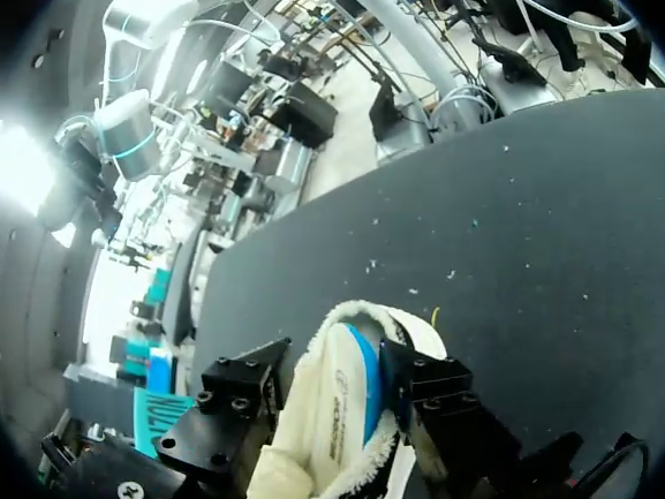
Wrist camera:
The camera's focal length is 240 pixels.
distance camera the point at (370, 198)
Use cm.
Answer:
Approximately 22.4 cm.
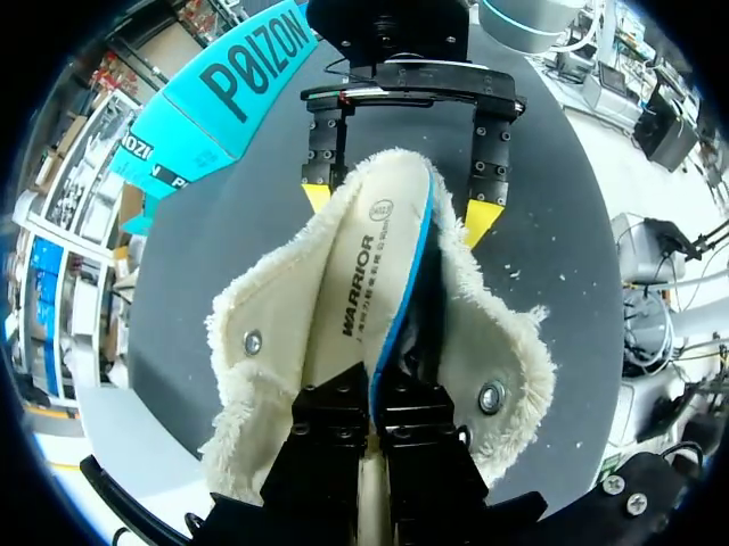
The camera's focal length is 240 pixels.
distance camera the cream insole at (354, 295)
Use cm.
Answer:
Approximately 11.1 cm.
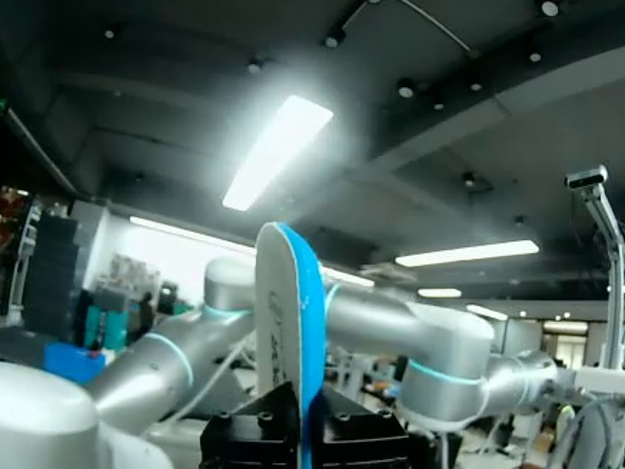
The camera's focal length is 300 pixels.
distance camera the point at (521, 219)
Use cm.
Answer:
Approximately 310.8 cm.
